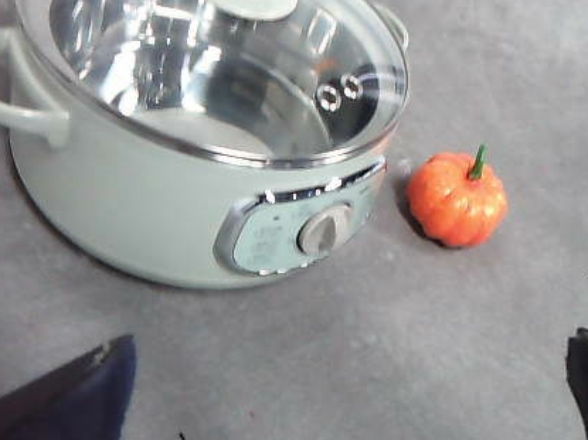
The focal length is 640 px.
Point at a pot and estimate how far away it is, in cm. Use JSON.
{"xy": [200, 115], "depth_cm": 53.2}
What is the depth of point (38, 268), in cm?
41.3
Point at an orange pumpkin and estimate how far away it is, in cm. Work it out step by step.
Pixel: (455, 194)
Opposite edges: (447, 153), (467, 245)
Apparent size = √((467 - 447)² + (245 - 153)²) = 94 px
Real size ≈ 8.1 cm
Distance = focal length · real size / apparent size = 640 · 8.1 / 94 = 55.1 cm
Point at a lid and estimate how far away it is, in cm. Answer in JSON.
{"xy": [125, 13], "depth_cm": 44.2}
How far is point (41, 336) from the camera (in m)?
0.386
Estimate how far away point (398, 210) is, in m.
0.558
